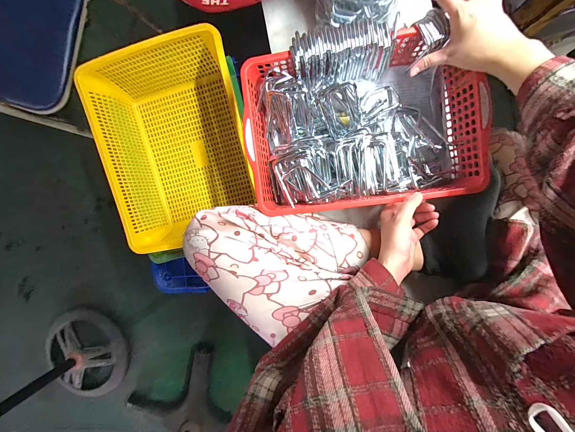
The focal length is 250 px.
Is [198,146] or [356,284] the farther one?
[198,146]

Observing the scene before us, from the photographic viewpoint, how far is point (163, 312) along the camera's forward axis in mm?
1257

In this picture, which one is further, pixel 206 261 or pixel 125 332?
pixel 125 332

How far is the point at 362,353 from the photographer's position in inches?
9.73

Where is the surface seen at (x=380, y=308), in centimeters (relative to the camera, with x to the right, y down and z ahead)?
(12.5, 12.4, 33.7)

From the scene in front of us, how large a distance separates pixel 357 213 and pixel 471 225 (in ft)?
0.622

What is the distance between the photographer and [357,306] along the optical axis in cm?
29.9

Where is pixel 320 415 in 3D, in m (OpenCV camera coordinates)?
(0.027, 0.162, 0.204)

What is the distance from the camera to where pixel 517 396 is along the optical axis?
0.187 metres

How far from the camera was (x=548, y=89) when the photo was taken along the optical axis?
0.944ft

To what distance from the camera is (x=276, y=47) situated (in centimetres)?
48.9

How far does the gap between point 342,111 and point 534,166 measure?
0.961ft

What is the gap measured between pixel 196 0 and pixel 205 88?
18.9 cm

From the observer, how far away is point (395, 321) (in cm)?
34.1

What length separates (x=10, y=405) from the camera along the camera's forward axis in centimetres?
92.6

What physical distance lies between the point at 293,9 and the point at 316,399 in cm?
61.0

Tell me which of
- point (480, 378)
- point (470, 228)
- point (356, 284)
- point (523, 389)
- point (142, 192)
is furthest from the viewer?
point (142, 192)

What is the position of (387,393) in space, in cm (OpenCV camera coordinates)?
(8.6, 15.1, 21.4)

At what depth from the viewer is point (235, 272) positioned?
38.0 centimetres

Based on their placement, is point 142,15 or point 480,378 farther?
point 142,15

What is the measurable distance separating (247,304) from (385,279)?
0.210 m

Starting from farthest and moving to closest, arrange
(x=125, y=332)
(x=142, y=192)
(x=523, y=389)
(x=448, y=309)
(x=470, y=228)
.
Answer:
(x=125, y=332), (x=142, y=192), (x=470, y=228), (x=448, y=309), (x=523, y=389)

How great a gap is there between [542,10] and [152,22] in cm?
104.7
